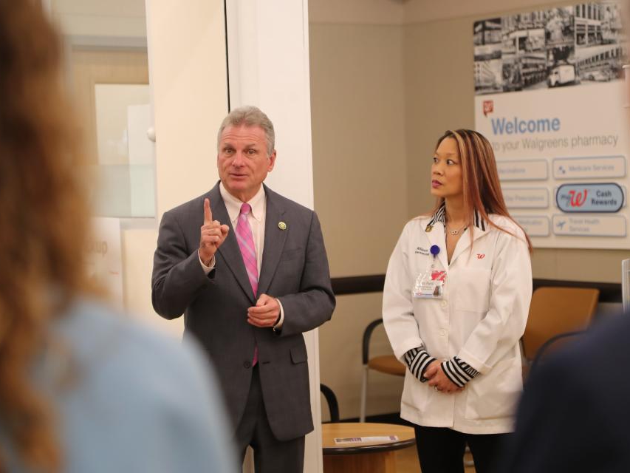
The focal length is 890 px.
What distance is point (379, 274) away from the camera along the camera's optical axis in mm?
7388

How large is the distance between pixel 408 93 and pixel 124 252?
164 inches

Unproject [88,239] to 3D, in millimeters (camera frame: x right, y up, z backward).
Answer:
(-206, -2, -810)

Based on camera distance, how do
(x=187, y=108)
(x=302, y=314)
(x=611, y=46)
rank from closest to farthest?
1. (x=302, y=314)
2. (x=187, y=108)
3. (x=611, y=46)

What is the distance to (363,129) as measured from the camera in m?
7.38

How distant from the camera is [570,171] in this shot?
648 centimetres

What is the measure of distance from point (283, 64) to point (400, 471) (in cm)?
349

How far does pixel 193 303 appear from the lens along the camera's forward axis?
3280 millimetres

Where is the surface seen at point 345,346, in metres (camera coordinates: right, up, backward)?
(0.25, -0.90, -7.19)

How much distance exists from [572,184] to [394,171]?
5.30ft

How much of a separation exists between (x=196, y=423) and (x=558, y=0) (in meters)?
6.34

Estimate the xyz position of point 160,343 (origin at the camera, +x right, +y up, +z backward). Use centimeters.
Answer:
(-13, -9, -77)

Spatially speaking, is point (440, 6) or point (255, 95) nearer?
point (255, 95)

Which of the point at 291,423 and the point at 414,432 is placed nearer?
the point at 291,423

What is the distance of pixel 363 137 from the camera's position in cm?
738

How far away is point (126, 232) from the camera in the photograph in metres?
4.00

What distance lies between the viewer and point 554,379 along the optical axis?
790 millimetres

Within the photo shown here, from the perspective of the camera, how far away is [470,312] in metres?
3.62

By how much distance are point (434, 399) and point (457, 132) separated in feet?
3.78

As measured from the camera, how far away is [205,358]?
125 inches

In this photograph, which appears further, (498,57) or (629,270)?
(498,57)

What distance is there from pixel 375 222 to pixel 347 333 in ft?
3.16

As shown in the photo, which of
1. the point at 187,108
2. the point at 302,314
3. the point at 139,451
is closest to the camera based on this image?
the point at 139,451
